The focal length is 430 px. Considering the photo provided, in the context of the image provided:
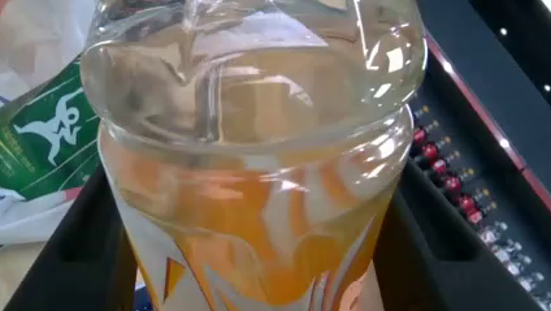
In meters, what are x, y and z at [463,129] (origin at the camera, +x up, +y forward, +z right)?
(0.125, 2.131, 0.875)

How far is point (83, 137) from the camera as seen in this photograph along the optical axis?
23.1cm

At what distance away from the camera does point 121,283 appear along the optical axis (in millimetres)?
80

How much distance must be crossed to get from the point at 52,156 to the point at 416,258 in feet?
0.70

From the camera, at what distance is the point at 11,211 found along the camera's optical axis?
19.2 cm

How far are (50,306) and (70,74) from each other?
0.19 meters

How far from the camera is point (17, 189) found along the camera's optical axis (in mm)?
231

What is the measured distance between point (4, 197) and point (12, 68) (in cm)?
20.0

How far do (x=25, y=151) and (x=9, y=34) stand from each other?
17.4 centimetres

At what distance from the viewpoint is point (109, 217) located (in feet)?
0.28

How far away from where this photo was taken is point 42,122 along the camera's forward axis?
0.23m

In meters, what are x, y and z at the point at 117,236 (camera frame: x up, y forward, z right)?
(-0.016, 0.082, -0.032)

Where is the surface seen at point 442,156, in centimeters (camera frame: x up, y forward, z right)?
(-0.5, 212.7, 77.8)

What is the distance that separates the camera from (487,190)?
2070 millimetres

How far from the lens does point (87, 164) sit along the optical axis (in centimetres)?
24.4

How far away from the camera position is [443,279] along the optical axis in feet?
0.27
